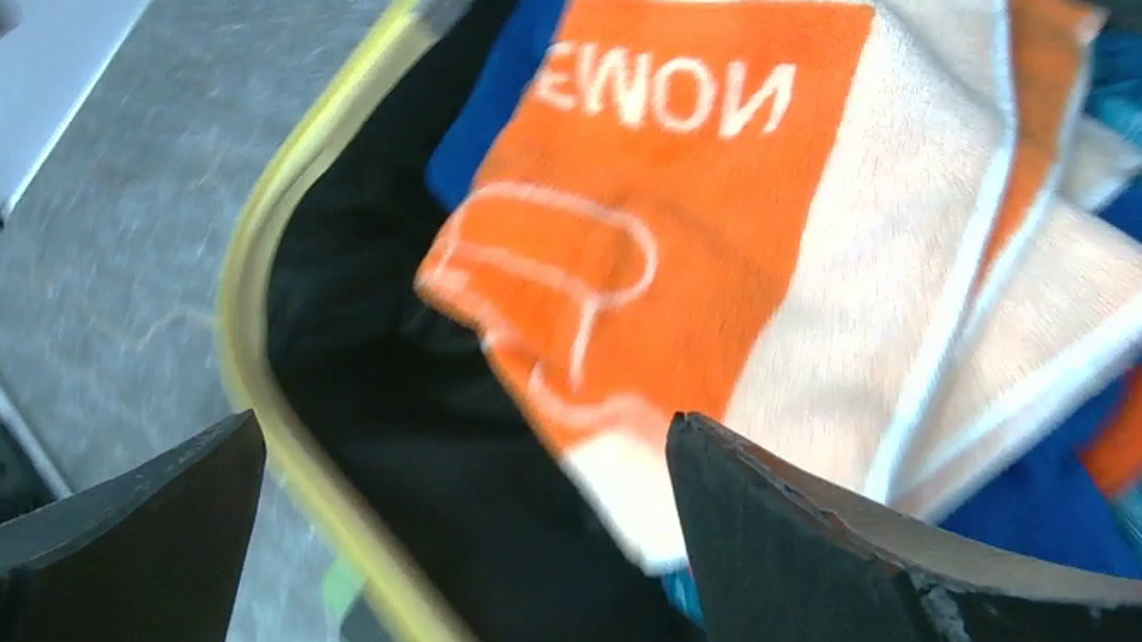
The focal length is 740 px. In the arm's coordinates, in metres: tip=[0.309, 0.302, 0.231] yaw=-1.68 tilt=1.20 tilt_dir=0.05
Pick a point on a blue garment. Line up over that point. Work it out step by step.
Blue garment: at (517, 53)
Spot straight below the gripper: (608, 482)
Gap right in the picture ~ -0.032 m
Gap up in the picture ~ 0.193 m
Picture right, in the arm's axes = (cos(yaw), sin(yaw)) = (cos(-1.68), sin(-1.68)) = (-0.109, -0.994)
Picture up, in the arm's axes = (-sin(yaw), cos(yaw)) = (0.994, -0.109)
Move = gap right * picture right + gap up * picture up = -0.032 * (-0.109, -0.994) + 0.193 * (0.994, -0.109) = (0.195, 0.011) m
Target = tip + move = (0.309, 0.302) + (0.195, 0.011) = (0.504, 0.313) m
Distance to move = sqrt(0.195**2 + 0.011**2) = 0.195 m
Lined up to begin with (within 0.02 m)? 0.195 >= 0.02, so no
